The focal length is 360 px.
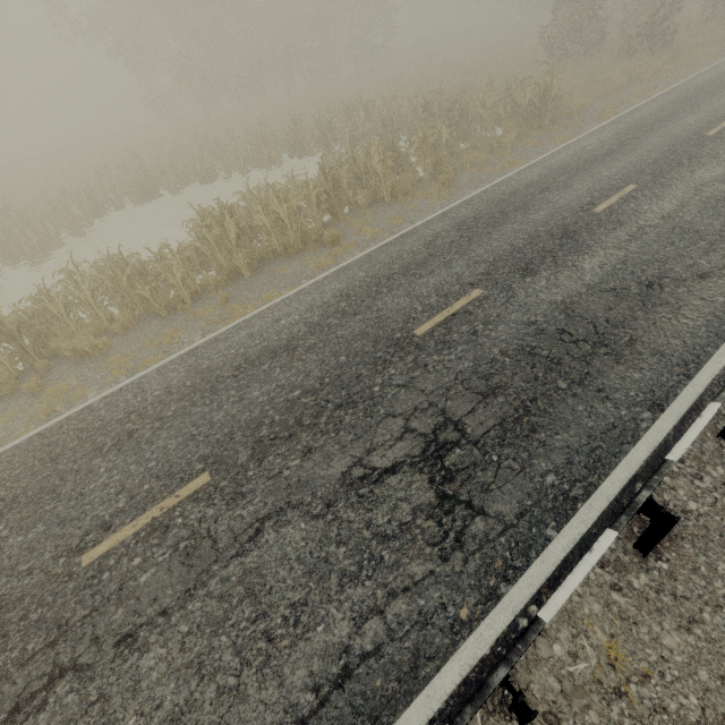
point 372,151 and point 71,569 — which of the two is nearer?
point 71,569

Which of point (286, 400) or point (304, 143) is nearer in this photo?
point (286, 400)

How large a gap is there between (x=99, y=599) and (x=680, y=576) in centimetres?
633

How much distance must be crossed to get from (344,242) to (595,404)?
7.94 m

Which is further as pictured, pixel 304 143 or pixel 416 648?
pixel 304 143

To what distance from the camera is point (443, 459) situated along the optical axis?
15.6 feet

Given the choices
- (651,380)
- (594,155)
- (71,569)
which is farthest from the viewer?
(594,155)

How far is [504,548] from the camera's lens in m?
3.93

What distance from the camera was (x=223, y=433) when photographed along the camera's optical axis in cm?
577

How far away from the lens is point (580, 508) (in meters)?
4.10

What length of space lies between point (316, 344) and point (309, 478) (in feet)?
9.28

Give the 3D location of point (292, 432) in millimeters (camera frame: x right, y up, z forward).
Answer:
(-1060, -1060, 5516)

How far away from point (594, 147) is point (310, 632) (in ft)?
49.1

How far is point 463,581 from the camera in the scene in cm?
378

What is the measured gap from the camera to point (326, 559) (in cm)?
414

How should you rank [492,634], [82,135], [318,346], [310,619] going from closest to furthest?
1. [492,634]
2. [310,619]
3. [318,346]
4. [82,135]

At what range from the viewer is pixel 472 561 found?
12.8ft

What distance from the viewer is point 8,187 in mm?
30234

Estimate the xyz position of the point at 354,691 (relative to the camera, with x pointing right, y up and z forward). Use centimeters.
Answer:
(-8, -301, 332)

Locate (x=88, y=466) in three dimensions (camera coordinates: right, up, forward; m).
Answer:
(-4.41, -1.67, 5.84)

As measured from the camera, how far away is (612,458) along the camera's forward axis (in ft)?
14.5
